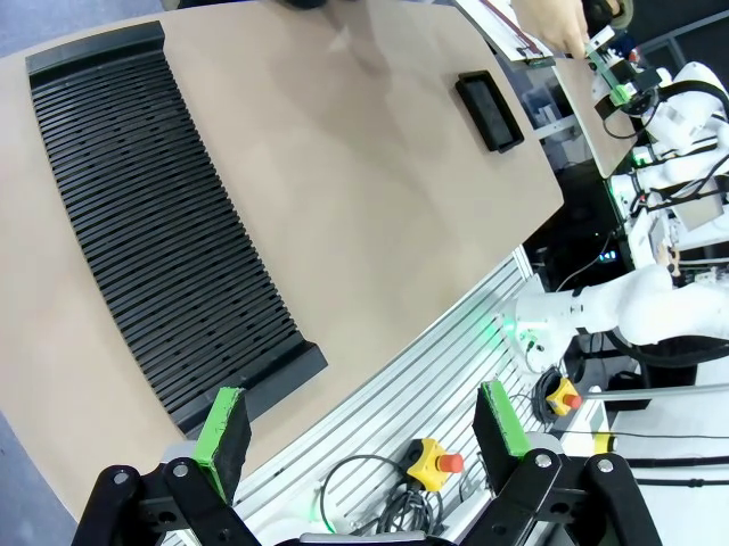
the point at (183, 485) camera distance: 3.5 in
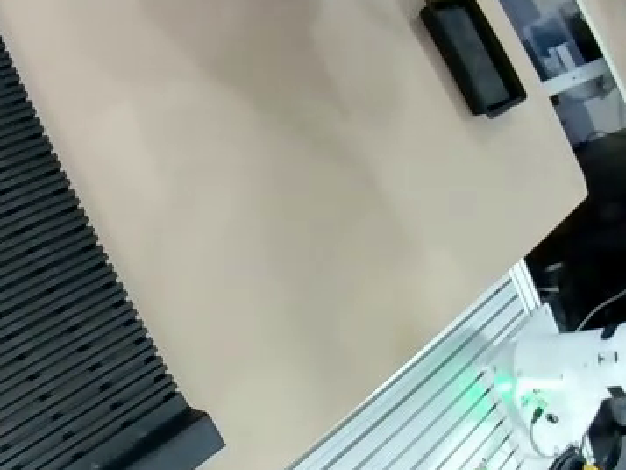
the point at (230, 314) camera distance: 21.2 in
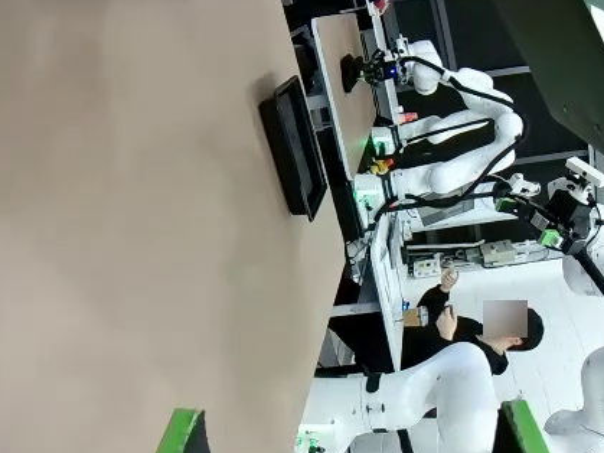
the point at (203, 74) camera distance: 20.8 in
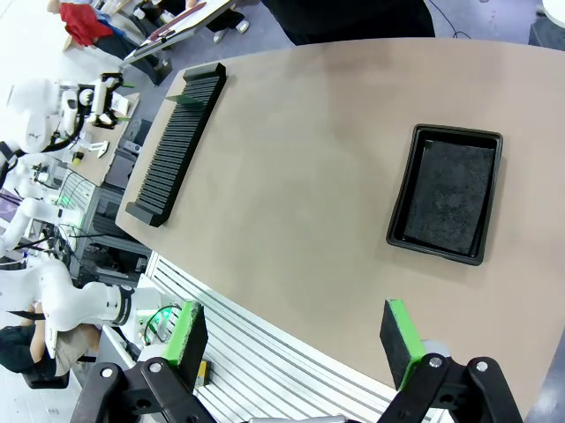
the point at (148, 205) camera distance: 32.9 in
